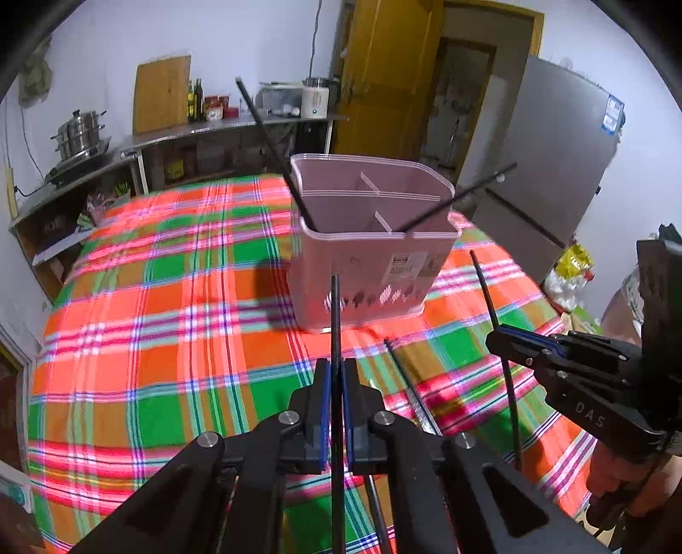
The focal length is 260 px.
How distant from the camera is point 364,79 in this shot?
3.879 feet

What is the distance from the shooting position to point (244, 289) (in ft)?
0.893

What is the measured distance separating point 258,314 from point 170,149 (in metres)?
1.406

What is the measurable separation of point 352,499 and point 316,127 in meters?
1.752

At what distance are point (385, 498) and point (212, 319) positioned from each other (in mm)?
224

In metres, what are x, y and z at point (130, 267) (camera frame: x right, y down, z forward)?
(-0.273, -0.041, 0.263)

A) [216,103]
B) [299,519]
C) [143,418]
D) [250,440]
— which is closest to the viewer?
[250,440]

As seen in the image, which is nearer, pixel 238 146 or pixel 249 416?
pixel 249 416

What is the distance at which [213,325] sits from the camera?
0.772 ft

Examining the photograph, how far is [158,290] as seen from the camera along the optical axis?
0.814 feet

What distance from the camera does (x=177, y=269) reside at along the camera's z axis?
0.274 meters

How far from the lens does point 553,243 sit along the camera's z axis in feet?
2.780

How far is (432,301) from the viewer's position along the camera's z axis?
1.008 ft

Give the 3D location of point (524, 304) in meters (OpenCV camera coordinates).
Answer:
(0.281, 0.010, 0.324)

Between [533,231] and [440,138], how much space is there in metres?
3.068

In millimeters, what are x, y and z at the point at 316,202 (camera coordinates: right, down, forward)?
(-18, -78, 203)

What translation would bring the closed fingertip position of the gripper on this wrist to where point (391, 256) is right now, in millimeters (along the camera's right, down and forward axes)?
(44, -69, 80)

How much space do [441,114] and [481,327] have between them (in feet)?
12.858

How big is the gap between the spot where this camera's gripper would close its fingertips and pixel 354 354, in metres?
0.115

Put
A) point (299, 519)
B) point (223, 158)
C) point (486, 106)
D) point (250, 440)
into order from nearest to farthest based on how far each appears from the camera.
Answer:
point (250, 440)
point (299, 519)
point (223, 158)
point (486, 106)

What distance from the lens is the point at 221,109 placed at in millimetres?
1069

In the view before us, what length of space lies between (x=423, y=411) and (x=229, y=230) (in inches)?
12.65

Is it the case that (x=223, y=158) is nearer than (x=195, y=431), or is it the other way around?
(x=195, y=431)

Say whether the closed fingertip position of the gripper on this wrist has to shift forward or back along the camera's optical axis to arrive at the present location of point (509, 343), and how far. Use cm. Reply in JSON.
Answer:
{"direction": "forward", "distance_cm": 2.0}

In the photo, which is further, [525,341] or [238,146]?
[238,146]

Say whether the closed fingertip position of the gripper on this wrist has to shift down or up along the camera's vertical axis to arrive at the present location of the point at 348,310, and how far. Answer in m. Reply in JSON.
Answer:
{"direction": "up", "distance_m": 0.023}

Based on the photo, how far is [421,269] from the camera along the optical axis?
0.236 meters
